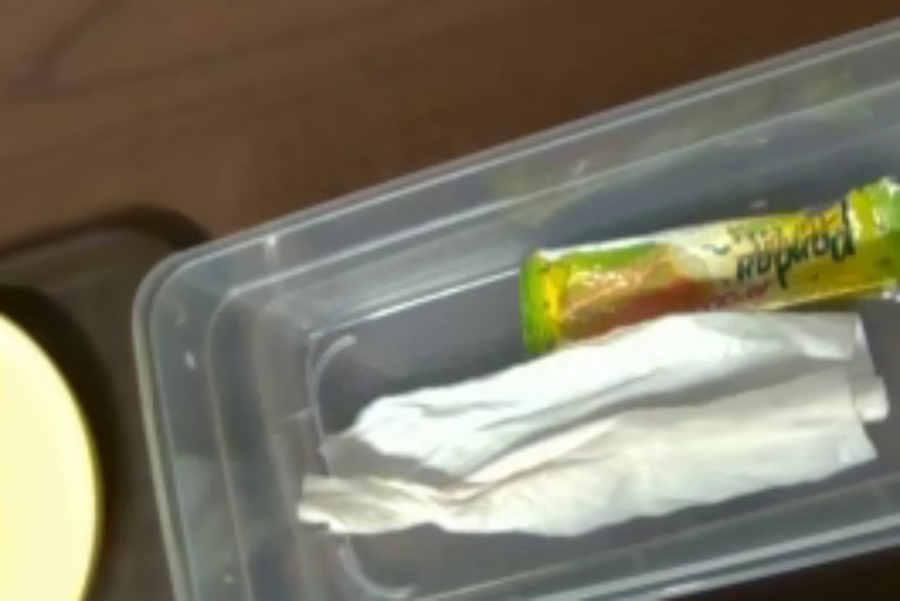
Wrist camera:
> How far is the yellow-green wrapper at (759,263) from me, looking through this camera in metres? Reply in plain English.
It's 0.366 metres away.
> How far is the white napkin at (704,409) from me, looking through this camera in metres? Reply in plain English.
It's 0.358 metres away.
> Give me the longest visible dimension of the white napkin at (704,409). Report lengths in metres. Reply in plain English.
It comes to about 0.196 metres.
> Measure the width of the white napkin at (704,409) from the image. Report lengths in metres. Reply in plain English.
It's about 0.062 metres across.
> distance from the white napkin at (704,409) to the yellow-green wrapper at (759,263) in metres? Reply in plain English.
Approximately 0.053 metres.
